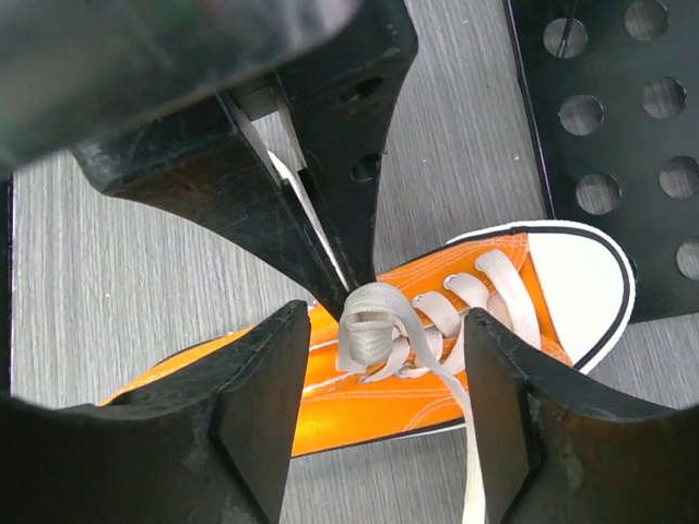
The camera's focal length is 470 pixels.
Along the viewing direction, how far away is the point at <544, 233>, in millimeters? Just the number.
215
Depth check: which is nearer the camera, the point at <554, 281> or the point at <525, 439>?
point at <525, 439>
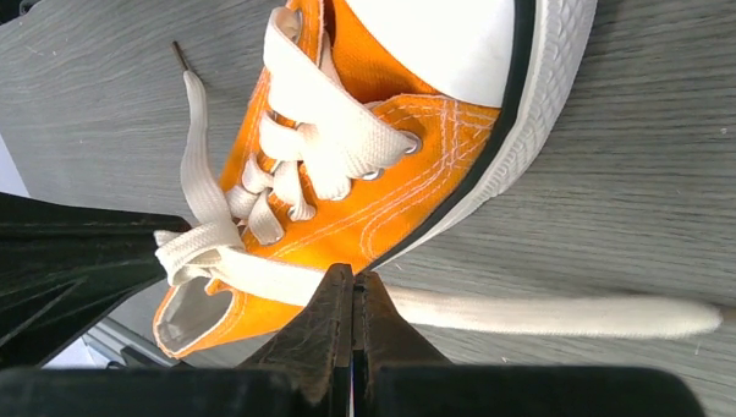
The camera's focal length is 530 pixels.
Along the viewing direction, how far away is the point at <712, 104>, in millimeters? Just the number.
128
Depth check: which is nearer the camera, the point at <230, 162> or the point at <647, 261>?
point at <647, 261>
